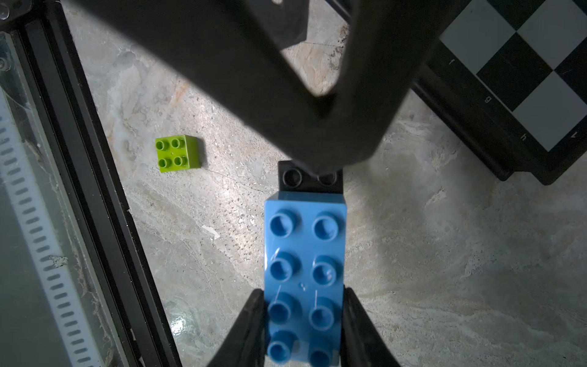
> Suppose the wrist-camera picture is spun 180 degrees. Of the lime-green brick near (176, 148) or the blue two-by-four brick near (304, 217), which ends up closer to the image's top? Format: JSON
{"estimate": "the blue two-by-four brick"}
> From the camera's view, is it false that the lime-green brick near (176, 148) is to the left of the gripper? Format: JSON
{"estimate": "no"}
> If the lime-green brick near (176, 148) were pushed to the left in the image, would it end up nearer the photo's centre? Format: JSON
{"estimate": "no"}
